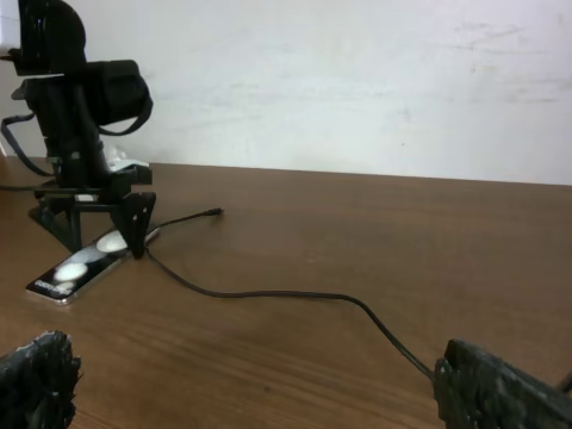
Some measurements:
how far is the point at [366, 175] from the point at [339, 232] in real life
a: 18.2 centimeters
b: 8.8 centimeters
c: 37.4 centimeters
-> a
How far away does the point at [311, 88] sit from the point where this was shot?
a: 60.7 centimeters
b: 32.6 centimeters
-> a
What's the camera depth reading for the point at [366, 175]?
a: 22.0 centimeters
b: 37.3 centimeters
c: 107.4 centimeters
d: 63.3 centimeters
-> d
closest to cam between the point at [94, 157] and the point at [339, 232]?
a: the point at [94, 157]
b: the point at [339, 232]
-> a
